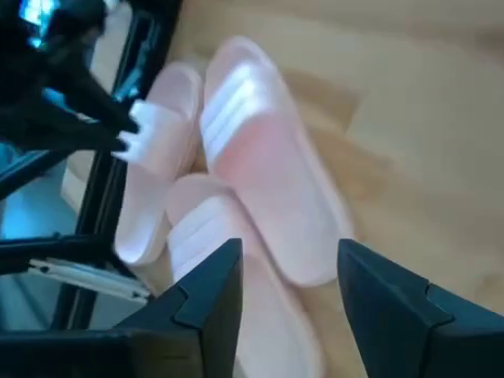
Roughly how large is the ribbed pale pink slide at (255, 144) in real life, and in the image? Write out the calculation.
Actual size ≈ 25.5 cm
Edges: (213, 59), (323, 282)
Size in pixels = √((323 − 213)² + (282 − 59)²) = 249 px
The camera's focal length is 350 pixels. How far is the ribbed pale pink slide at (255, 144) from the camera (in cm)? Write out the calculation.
Distance from the camera = focal length × actual size ÷ size in pixels = 350 × 25.5 ÷ 249 = 35.8 cm
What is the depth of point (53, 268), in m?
0.45
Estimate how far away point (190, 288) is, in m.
0.07
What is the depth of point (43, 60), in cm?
25.8
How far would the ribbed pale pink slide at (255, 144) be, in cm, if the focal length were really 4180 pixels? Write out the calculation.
Distance from the camera = focal length × actual size ÷ size in pixels = 4180 × 25.5 ÷ 249 = 428.1 cm
